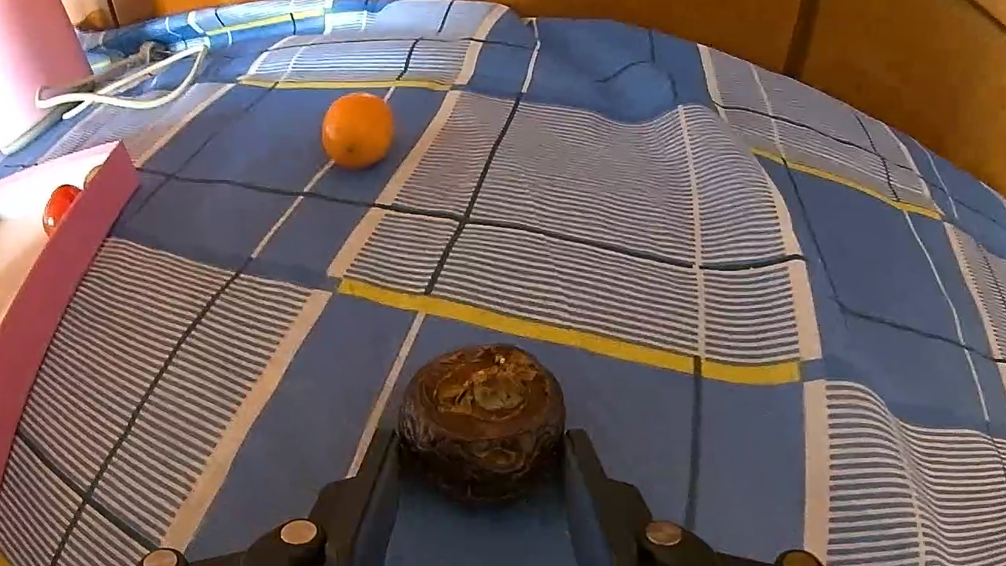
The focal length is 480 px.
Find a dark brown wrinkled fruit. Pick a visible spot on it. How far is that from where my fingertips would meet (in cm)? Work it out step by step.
Where the fingertips would meet: at (483, 447), depth ≈ 12.9 cm
Dark brown wrinkled fruit: at (482, 412), depth ≈ 11.2 cm
Ahead = object depth - fingertip depth = 11.2 - 12.9 = -1.7 cm
Right of the fingertips ≈ 0.0 cm
Down from the fingertips ≈ -1.4 cm
Total distance = √(ahead² + right² + down²) = √((-1.7)² + 0.0² + (-1.4)²) = 2.2 cm
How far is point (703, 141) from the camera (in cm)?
20.6
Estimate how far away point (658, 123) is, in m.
0.231
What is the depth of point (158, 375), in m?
0.140
